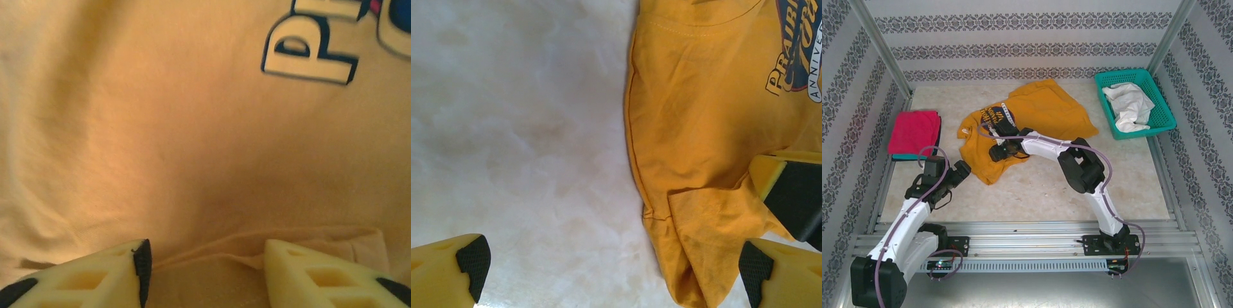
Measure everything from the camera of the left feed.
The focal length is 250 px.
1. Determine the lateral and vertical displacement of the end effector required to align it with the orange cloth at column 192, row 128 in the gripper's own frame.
Shift 0.2 inches to the left and 1.4 inches up.
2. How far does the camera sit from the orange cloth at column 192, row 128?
The camera is 4.5 inches from the orange cloth at column 192, row 128.
